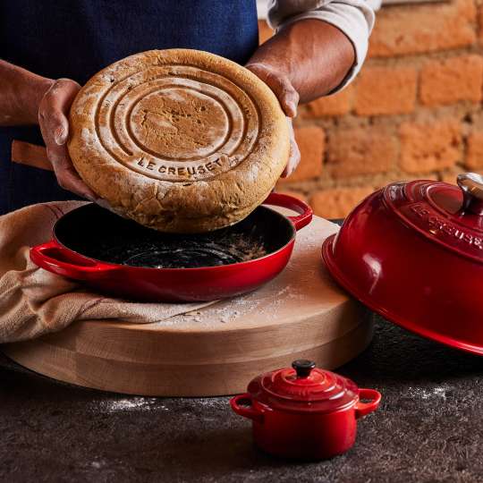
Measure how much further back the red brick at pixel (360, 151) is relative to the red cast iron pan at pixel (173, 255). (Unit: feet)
3.4 ft
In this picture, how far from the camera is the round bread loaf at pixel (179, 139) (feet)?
4.5 ft
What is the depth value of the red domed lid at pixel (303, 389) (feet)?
3.9 ft
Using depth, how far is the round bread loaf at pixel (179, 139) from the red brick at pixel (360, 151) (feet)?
3.7 ft
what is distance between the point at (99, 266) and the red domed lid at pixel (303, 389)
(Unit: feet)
0.8 ft
